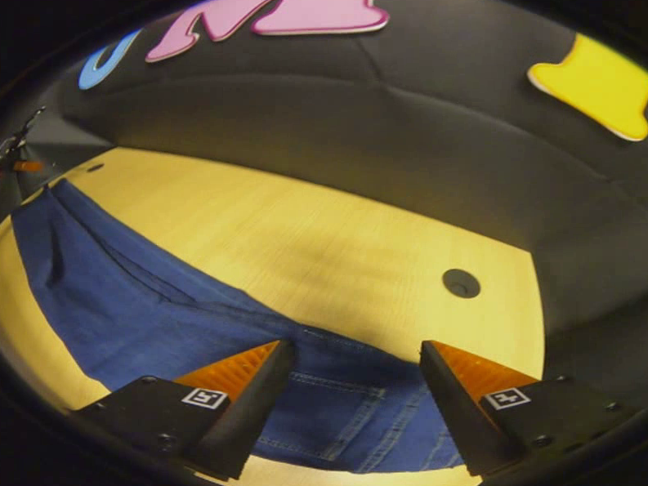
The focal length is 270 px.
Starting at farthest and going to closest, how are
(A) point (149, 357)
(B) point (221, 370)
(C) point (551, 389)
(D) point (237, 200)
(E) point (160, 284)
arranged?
(D) point (237, 200)
(E) point (160, 284)
(A) point (149, 357)
(B) point (221, 370)
(C) point (551, 389)

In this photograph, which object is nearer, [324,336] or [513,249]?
[324,336]

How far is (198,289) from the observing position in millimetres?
253

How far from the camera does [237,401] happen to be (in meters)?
0.084

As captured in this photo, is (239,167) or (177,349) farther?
(239,167)

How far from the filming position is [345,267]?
0.972ft

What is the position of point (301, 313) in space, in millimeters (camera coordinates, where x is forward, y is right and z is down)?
(247, -23, 78)

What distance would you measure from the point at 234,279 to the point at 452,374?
236mm

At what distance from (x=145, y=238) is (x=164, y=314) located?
148 mm

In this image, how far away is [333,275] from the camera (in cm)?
28.6

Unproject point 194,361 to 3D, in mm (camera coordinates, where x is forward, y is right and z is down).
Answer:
(185, -116, 114)

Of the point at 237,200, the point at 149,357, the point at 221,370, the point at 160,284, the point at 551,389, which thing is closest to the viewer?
the point at 551,389

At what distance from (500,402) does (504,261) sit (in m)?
0.333

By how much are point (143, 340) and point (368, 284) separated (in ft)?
0.823

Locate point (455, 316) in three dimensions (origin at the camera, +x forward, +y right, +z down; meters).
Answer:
(0.253, 0.145, 0.093)

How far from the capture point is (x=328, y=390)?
176 millimetres

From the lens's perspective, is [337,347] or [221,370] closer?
[221,370]

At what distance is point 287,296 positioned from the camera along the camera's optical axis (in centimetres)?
26.2

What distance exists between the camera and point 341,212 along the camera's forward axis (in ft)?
1.208

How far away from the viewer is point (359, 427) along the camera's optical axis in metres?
0.151

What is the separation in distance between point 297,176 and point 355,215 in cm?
13.5

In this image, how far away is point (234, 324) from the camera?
0.217m

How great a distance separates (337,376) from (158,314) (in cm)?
19.1
